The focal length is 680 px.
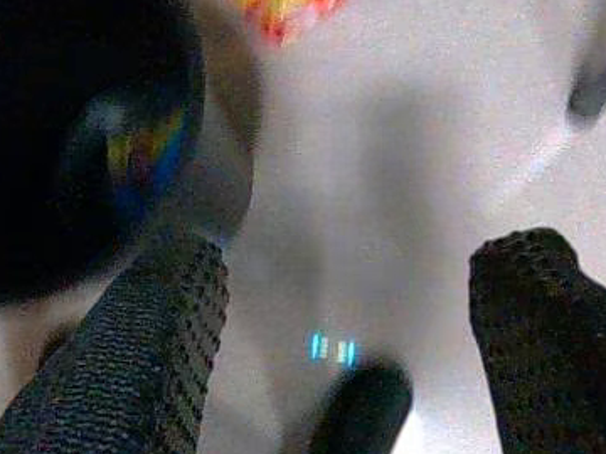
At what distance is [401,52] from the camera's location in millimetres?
644

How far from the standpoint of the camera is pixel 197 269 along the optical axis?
0.287ft

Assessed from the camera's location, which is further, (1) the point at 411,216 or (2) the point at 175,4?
(1) the point at 411,216

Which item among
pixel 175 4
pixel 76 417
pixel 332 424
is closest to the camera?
pixel 76 417

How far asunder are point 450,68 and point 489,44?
0.137ft

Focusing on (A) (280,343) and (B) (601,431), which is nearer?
(B) (601,431)

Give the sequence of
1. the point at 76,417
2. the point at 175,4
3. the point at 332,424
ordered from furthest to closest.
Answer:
the point at 332,424
the point at 175,4
the point at 76,417

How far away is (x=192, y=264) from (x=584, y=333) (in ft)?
0.15

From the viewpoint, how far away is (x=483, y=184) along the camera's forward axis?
62.4 cm

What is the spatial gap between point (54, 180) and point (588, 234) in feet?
1.62

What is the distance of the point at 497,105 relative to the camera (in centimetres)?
62.8

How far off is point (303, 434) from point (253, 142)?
0.27m

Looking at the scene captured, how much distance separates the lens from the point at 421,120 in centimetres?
63.6

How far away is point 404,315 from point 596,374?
56.0 cm

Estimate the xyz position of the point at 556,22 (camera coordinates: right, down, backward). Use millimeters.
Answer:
(234, -190, -627)

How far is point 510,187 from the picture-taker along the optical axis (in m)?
0.62

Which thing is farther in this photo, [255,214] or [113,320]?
[255,214]

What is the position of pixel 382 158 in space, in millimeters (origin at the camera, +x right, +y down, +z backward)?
(74, -64, -637)

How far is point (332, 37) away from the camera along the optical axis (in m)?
0.65

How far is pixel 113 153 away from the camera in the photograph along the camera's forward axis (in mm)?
648

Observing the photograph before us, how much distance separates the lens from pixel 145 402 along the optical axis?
6.4cm

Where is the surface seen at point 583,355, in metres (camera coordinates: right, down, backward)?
(0.029, 0.013, -0.070)
